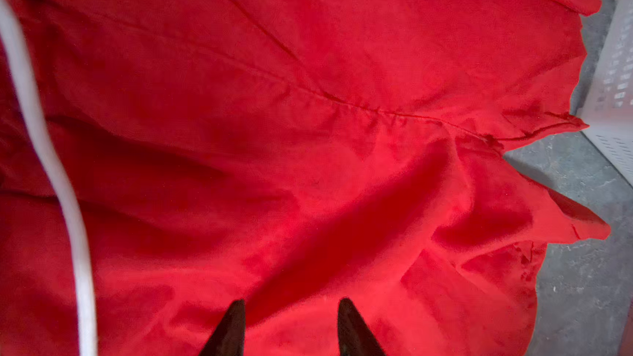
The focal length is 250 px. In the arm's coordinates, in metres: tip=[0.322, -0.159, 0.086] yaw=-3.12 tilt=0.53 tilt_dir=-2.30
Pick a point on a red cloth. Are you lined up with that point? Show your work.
Red cloth: pixel (289, 106)
Spot straight below the gripper: (248, 248)
Error right in the picture: about 0.026 m
Error up in the picture: about 0.083 m
Picture right, in the arm's axes = (cos(yaw), sin(yaw)) = (cos(-3.12), sin(-3.12)) = (-1.000, -0.022)
Picture up, in the arm's axes = (-sin(yaw), cos(yaw)) = (0.022, -1.000)
Move = error right * picture right + error up * picture up = 0.026 * (-1.000, -0.022) + 0.083 * (0.022, -1.000) = (-0.024, -0.084) m
New position = tip + move = (0.322, -0.159) + (-0.024, -0.084) = (0.298, -0.243) m
Length of the move = sqrt((-0.024)^2 + (-0.084)^2) = 0.087 m
Lined up (within 0.02 m)? 0.087 >= 0.02, so no
